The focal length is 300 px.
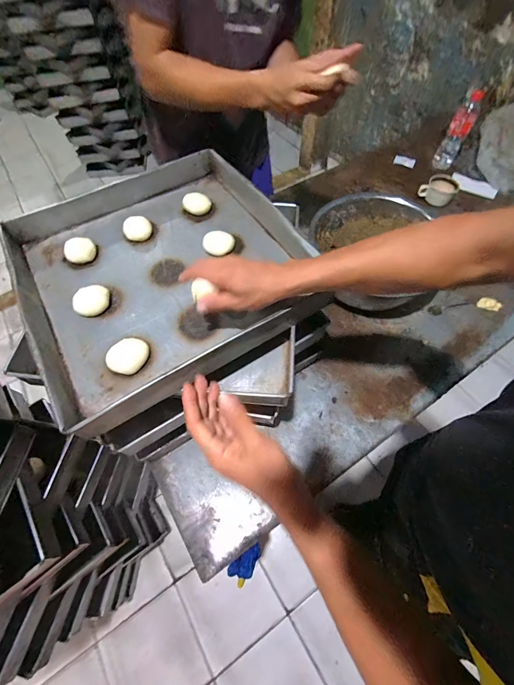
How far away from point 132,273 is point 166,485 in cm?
42.4

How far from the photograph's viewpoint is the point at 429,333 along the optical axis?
76.2cm

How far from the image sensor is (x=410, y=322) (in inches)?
30.70

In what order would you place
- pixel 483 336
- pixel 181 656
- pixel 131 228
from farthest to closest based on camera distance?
pixel 181 656
pixel 483 336
pixel 131 228

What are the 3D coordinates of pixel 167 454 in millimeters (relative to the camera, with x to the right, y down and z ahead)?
(-188, 233, 631)

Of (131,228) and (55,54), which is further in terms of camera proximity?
(55,54)

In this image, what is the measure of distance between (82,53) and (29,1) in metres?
0.29

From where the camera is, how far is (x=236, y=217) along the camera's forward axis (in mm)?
642

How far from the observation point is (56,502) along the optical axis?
0.63m

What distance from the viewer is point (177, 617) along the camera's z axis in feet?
3.49

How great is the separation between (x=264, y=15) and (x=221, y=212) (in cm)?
42.3

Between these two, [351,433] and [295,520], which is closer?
[295,520]

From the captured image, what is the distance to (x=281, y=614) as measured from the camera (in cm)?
107.0

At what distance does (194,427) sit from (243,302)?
0.18m

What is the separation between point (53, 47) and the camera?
1.87 meters

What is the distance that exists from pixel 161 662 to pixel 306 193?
66.05 inches

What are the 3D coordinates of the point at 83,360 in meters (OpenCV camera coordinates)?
(-0.279, 0.030, 0.486)

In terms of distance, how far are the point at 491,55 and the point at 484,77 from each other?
8.1 cm

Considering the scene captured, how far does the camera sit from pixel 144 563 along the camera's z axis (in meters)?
1.11

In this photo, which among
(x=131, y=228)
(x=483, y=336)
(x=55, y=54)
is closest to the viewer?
(x=131, y=228)

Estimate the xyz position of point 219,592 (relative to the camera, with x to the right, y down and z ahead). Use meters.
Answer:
(-0.136, 0.912, 1.103)

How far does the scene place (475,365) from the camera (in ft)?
2.38

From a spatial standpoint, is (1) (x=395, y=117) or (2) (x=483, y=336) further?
(1) (x=395, y=117)
